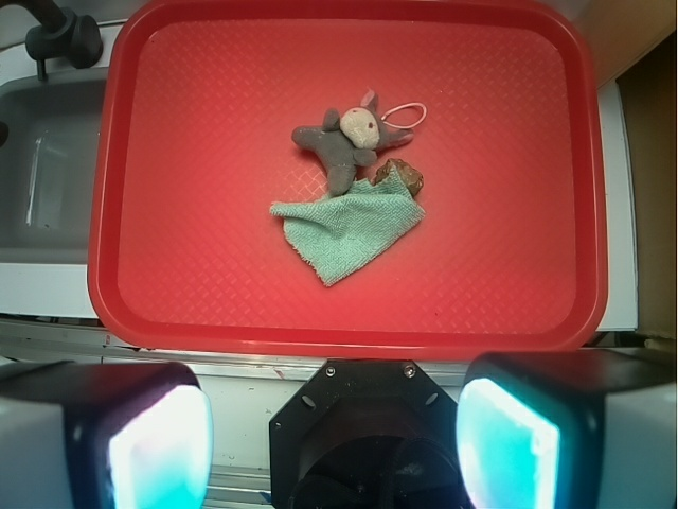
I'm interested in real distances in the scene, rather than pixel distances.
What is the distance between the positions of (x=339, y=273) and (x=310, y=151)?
3.83 inches

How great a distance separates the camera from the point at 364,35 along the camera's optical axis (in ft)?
0.955

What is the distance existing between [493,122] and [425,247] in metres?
0.120

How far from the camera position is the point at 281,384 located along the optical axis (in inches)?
10.79

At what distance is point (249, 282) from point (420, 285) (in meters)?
0.136

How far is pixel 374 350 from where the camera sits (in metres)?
0.263

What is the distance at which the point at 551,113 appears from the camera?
28.2 centimetres

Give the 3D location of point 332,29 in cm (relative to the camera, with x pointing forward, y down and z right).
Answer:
(29.3, -19.9, 0.9)

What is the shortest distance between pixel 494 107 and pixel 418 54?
0.078 m

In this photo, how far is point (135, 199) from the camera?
0.947 ft

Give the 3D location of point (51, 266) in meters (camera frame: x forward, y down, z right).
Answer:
(0.292, 0.006, -0.237)

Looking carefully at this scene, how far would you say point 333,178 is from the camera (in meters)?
0.260

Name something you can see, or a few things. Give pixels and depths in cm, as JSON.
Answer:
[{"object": "red tray", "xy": [592, 212], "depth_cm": 26.5}, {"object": "blue cloth", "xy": [356, 227], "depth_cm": 26.9}, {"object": "grey plush mouse", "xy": [341, 144], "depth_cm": 25.7}]

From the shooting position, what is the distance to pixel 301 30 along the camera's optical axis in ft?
0.964

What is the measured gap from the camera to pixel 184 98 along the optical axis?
0.963 feet
